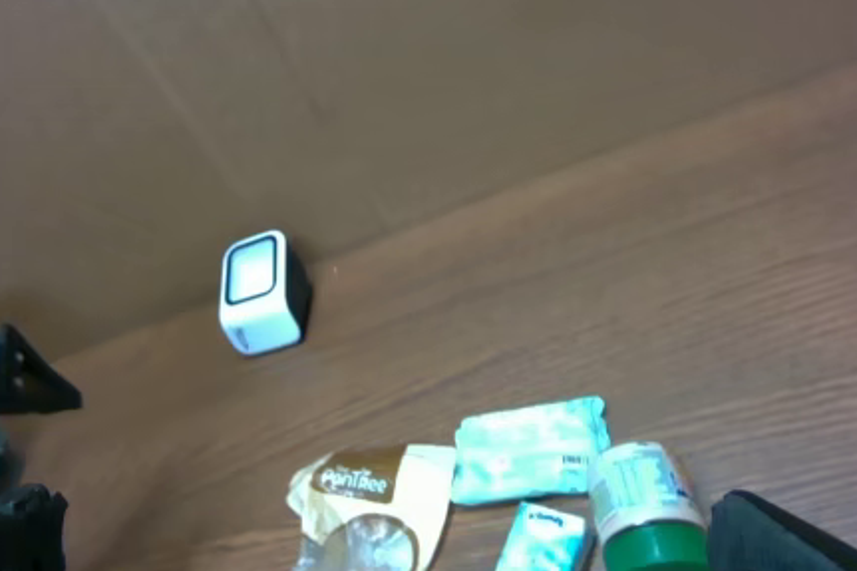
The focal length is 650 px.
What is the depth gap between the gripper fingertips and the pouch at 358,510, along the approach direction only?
About 32.2 cm
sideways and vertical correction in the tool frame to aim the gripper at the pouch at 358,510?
3.7 cm left / 30.6 cm down
